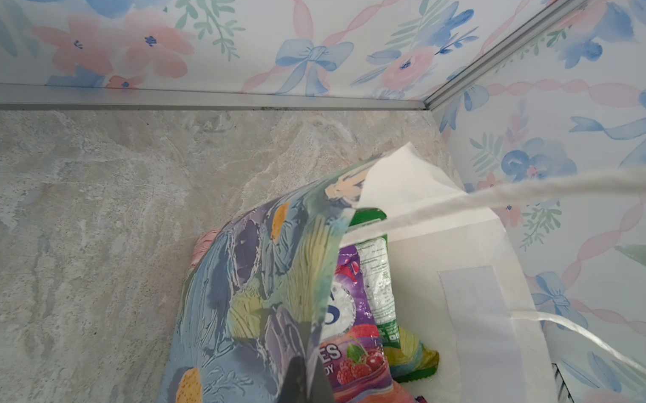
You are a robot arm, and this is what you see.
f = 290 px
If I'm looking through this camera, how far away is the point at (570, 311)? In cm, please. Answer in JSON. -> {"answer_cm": 72.2}
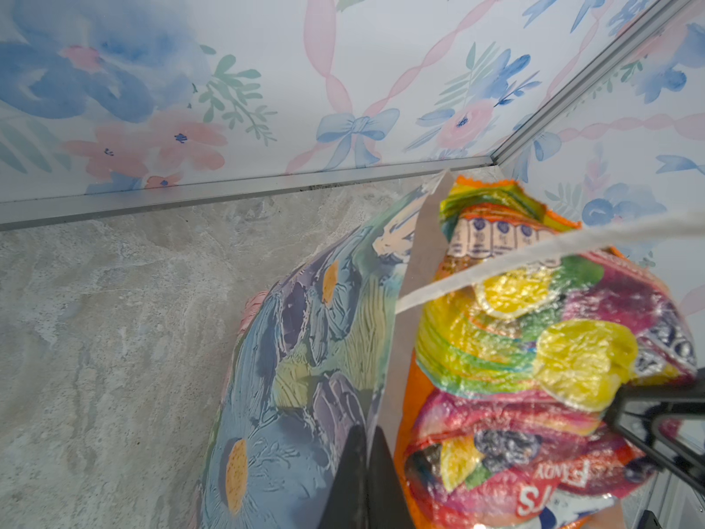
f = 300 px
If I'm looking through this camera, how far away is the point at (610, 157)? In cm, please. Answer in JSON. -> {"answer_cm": 60.8}
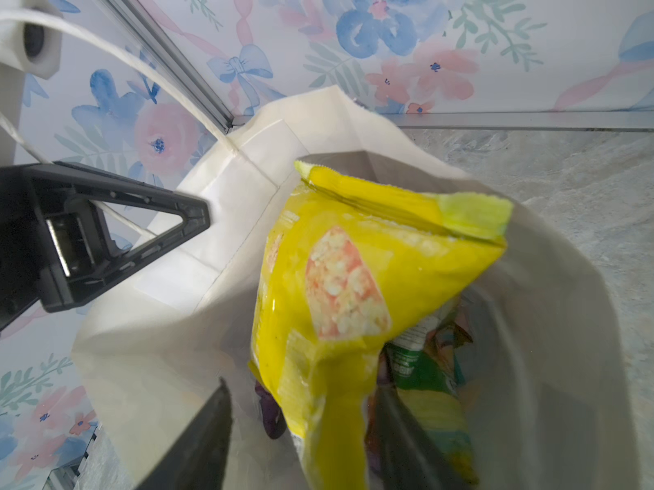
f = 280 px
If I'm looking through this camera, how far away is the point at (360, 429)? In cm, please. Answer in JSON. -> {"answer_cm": 9.4}
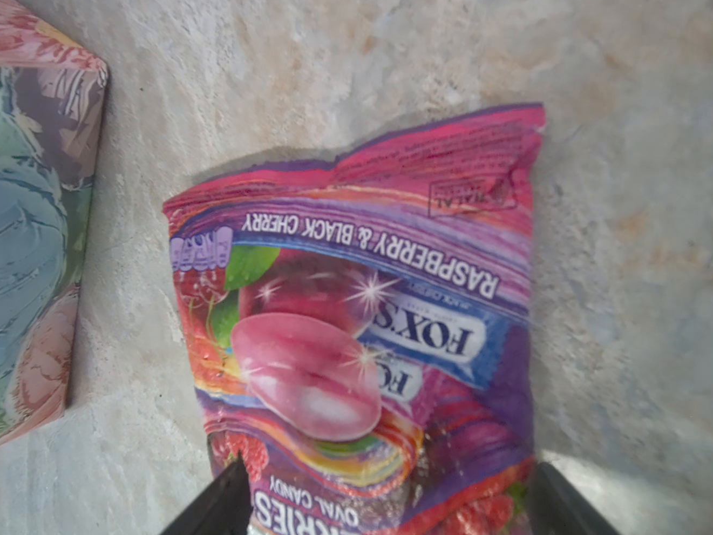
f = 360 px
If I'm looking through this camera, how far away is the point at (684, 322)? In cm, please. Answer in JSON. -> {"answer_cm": 7.8}
